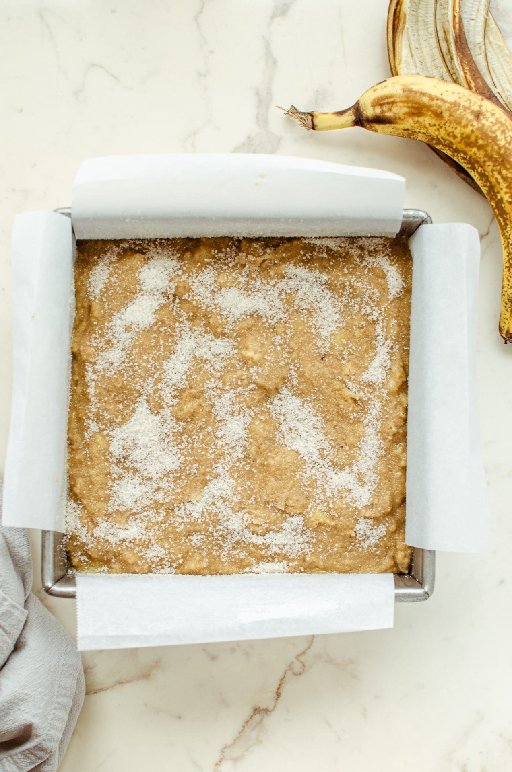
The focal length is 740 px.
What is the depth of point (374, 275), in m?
0.41
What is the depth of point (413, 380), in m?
0.40
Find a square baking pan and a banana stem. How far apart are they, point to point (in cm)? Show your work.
Square baking pan: pixel (403, 581), depth ≈ 40.4 cm
Banana stem: pixel (324, 119), depth ≈ 43.9 cm
Offset in the image plane ≈ 27.0 cm
Depth offset = 43.9 - 40.4 = 3.5 cm
Distance = √(offset in the image plane² + depth offset²) = √(27.0² + 3.5²) = 27.2 cm
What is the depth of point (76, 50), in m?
0.45
